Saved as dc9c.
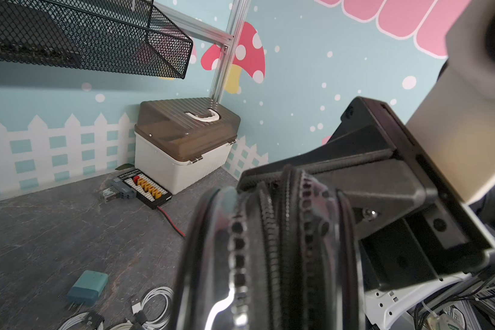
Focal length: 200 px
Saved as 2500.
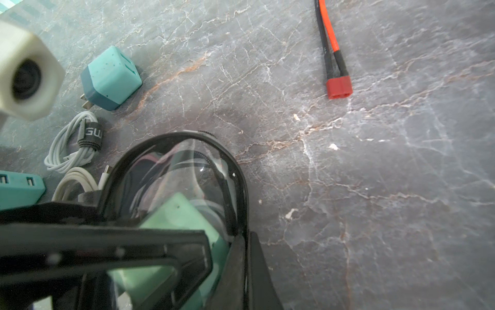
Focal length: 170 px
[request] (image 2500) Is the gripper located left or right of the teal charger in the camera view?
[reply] right
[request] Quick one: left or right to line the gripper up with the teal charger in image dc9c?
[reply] left
